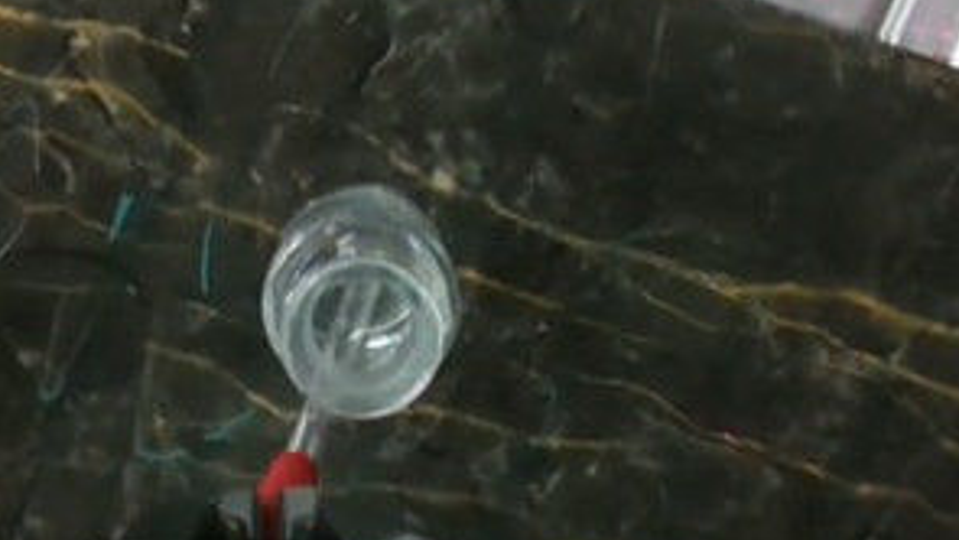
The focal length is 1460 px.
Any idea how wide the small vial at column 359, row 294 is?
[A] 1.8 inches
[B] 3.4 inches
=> A
